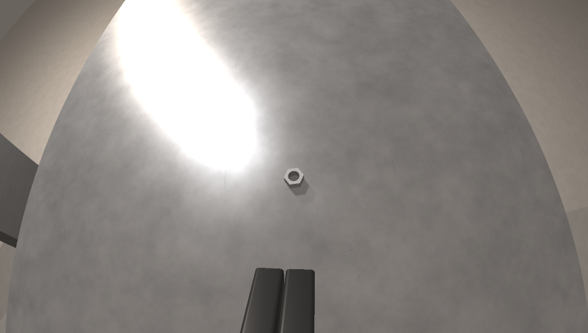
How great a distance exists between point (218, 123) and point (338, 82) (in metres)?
0.175

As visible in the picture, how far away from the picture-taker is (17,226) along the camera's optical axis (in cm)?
89.2

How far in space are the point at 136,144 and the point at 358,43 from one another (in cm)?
37.4

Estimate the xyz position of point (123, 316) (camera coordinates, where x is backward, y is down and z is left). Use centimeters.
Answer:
(-26.9, 16.9, 19.2)

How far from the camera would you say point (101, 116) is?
42.3 cm

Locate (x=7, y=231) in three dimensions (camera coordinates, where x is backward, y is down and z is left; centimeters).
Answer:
(-82.6, 27.3, 120.9)

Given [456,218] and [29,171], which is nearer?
[456,218]

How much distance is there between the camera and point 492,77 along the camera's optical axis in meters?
0.397

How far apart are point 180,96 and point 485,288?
47.3 cm

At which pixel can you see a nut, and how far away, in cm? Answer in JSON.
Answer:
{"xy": [294, 173], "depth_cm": 33.5}

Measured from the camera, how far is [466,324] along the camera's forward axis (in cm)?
23.9

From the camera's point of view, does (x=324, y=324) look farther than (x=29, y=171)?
No

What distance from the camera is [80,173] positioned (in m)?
0.370

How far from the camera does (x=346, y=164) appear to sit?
13.44 inches

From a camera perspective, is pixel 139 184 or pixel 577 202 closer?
pixel 139 184

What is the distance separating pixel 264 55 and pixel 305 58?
0.066 metres

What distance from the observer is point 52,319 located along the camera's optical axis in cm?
26.3

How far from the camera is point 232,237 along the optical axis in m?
0.309
